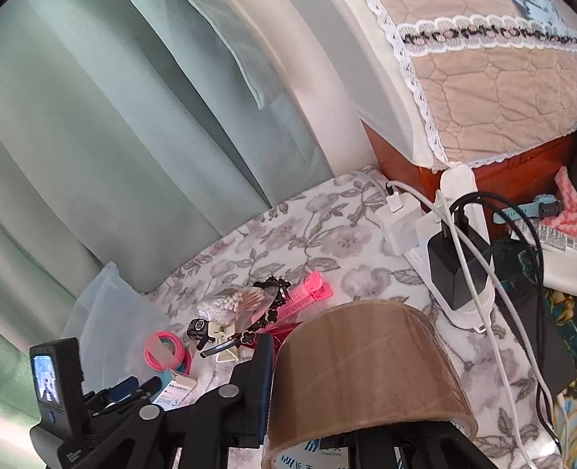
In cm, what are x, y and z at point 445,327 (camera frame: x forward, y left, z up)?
(20.6, -15.3, -8.4)

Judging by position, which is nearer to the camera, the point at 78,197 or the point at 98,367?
the point at 98,367

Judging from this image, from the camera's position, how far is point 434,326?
0.699 feet

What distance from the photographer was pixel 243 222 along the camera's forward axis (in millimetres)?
501

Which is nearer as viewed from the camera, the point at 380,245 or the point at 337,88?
the point at 380,245

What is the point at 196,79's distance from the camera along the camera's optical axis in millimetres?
306

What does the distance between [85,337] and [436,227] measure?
1.434 ft

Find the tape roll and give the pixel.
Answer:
(368,364)

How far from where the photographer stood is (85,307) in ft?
1.368

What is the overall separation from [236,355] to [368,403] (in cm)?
29.1

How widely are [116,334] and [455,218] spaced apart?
450 mm

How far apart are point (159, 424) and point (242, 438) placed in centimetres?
2.6

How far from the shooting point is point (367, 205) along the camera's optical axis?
1.254ft

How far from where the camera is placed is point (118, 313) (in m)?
0.339

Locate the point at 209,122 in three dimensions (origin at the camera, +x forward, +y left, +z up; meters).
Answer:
(0.364, 0.119, 0.177)

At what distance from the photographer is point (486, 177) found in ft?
0.834

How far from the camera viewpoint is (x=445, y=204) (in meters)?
0.149
